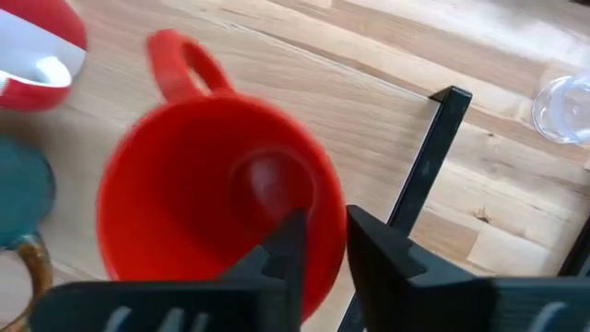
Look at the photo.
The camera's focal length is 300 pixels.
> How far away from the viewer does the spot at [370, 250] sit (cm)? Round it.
8
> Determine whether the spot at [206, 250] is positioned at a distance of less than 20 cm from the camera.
yep
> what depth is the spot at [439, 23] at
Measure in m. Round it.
0.30
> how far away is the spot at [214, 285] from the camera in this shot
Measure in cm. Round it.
3
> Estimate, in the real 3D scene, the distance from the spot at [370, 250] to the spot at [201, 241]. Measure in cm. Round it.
8
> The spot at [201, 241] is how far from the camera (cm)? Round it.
13
